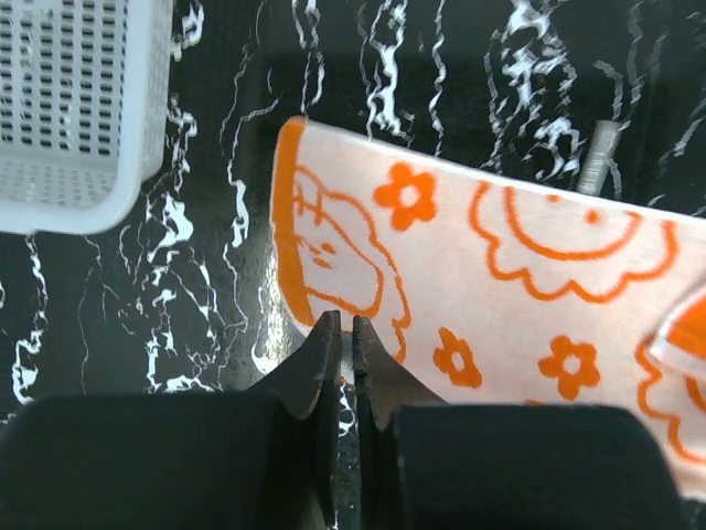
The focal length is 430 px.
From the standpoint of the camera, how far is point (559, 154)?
0.32 m

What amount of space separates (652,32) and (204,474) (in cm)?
39.8

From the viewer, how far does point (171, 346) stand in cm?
36.5

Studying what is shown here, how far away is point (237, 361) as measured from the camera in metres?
0.36

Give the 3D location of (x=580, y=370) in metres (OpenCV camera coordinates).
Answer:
(0.182, 0.081, 0.343)

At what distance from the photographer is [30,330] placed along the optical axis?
1.214ft

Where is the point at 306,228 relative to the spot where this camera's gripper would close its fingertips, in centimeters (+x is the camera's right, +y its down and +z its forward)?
(-3.5, -5.0, 17.5)

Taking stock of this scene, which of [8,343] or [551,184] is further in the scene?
[8,343]

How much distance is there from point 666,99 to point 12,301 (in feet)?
1.80

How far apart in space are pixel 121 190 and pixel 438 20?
0.810 ft

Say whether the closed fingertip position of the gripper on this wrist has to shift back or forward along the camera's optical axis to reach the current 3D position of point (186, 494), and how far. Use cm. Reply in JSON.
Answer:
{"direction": "back", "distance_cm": 11.6}

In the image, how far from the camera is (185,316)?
0.36 m

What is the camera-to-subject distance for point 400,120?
1.065ft

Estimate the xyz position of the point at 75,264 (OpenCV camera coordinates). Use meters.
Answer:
(-0.234, -0.004, 0.358)

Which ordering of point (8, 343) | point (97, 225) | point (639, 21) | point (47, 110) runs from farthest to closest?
point (8, 343) → point (47, 110) → point (639, 21) → point (97, 225)

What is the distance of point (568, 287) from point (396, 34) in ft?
0.75

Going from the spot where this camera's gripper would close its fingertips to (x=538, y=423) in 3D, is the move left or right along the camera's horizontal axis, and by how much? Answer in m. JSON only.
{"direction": "right", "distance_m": 0.016}

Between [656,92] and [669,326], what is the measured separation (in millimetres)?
176

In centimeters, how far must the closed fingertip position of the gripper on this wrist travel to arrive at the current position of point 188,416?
11.6

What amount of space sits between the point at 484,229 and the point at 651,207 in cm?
13.0

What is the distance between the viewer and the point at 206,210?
0.34 meters

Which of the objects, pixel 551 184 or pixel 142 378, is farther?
pixel 142 378

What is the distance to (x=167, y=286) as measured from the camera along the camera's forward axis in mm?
356

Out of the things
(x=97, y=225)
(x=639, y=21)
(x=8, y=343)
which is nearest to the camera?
(x=97, y=225)

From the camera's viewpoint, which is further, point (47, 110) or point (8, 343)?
point (8, 343)

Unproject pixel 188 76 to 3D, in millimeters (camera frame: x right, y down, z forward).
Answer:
(-128, -148, 328)

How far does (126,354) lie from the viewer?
1.209 feet
